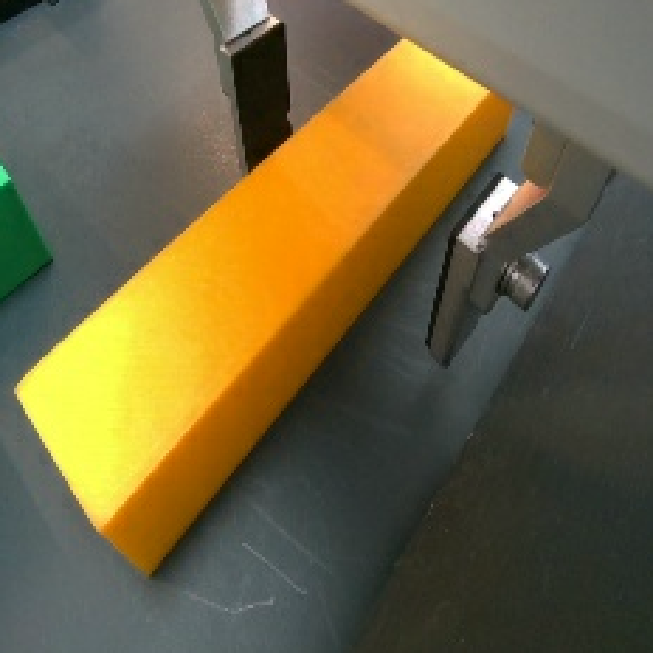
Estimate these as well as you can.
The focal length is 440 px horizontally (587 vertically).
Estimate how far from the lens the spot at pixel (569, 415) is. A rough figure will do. 114mm.
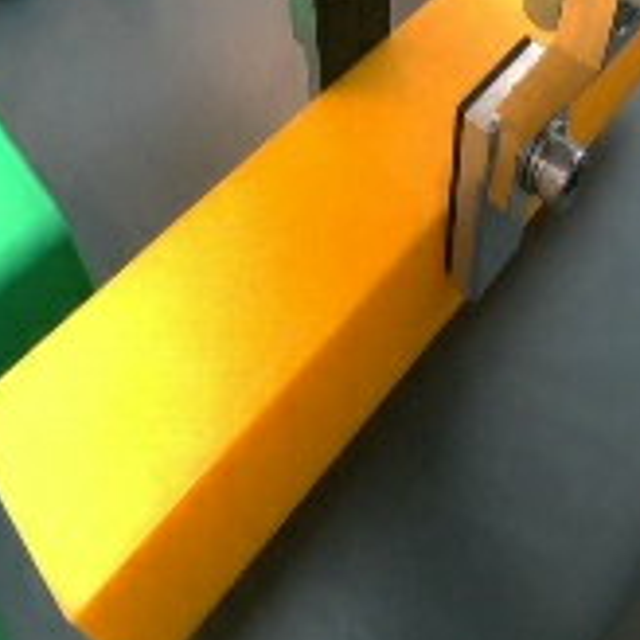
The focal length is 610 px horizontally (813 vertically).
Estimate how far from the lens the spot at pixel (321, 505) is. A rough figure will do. 155mm.
